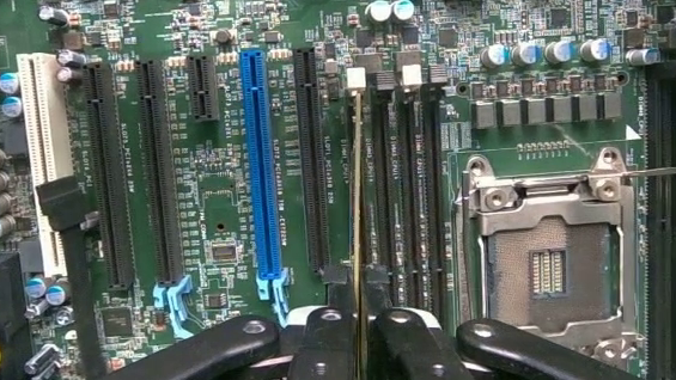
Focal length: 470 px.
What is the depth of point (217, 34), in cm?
18.5
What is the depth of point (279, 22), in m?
0.188
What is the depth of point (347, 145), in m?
0.193
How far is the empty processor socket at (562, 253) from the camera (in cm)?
20.1
